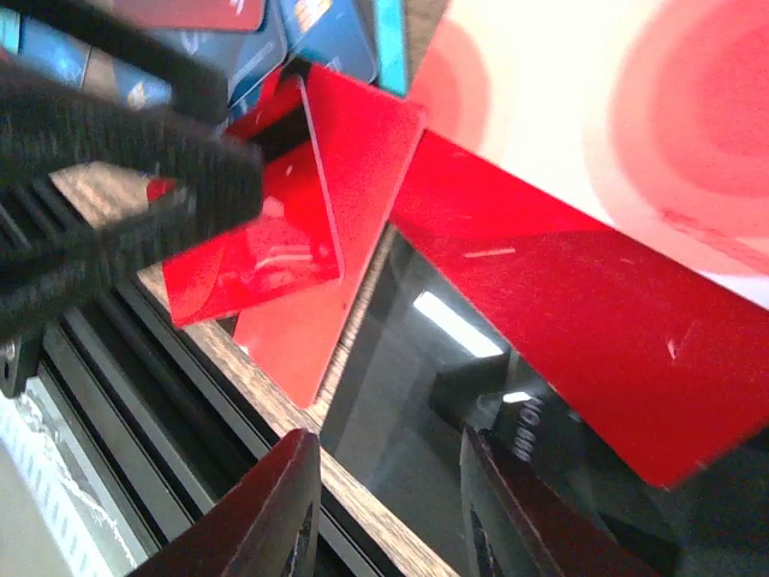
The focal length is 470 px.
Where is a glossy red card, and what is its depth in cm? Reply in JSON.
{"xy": [653, 351], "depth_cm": 8.0}
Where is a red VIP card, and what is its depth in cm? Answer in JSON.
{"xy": [284, 253], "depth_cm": 12.7}
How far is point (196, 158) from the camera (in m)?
0.085
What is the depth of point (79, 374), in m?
0.216
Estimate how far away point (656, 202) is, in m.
0.078
